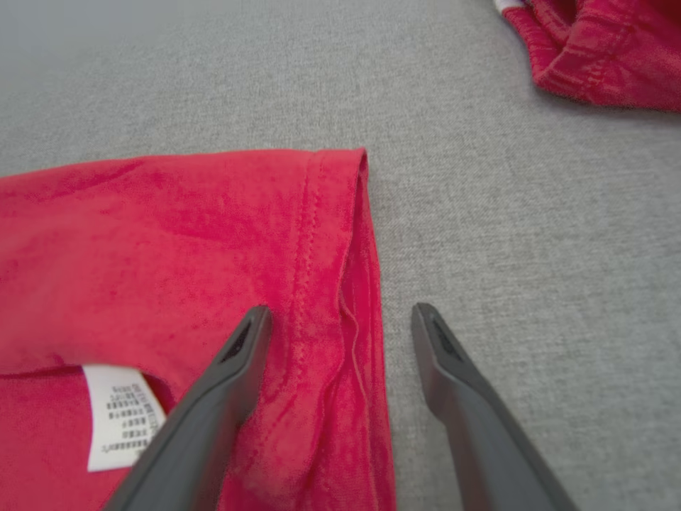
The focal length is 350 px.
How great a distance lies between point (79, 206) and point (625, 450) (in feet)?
0.614

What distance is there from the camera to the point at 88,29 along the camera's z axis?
30.6 centimetres

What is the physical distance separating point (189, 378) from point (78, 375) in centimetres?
4.1

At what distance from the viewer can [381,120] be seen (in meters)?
0.152

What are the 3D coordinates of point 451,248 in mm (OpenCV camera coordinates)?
(36, -2, 114)

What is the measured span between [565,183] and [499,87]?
5.7 centimetres

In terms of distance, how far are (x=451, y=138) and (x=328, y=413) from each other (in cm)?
11.1

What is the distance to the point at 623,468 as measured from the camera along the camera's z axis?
7.8 centimetres

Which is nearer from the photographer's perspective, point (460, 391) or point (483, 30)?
point (460, 391)

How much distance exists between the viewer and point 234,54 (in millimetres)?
209

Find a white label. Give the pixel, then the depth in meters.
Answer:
[120,414], 0.092 meters

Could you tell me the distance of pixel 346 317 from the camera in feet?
0.322

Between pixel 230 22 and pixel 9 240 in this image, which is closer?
pixel 9 240

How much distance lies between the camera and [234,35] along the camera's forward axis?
0.227 m

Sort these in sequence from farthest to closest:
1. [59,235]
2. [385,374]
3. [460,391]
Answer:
[59,235] → [385,374] → [460,391]

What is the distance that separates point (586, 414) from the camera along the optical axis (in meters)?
0.085

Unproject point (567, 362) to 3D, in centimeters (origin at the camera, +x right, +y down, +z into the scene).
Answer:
(6.1, 2.9, 9.2)

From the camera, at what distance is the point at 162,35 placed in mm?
256
